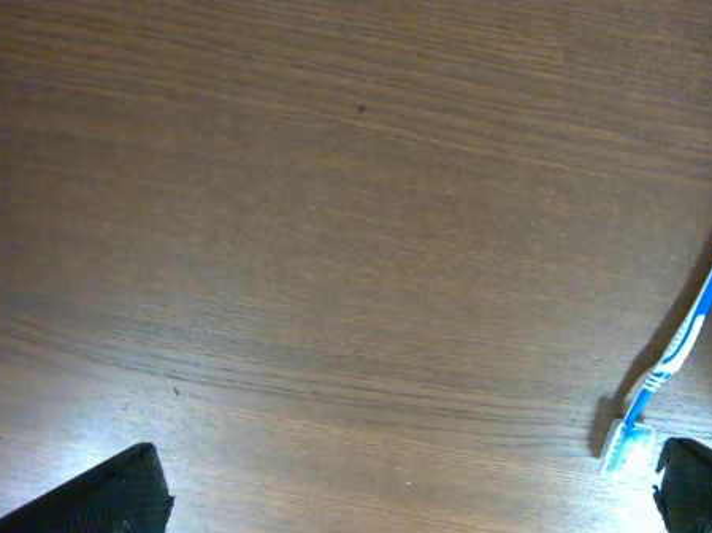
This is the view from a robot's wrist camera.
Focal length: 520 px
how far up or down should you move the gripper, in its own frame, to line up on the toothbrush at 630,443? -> Down by 14.3 cm
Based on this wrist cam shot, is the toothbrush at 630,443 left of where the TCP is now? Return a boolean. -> False
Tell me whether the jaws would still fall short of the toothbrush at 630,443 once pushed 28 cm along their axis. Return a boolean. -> False
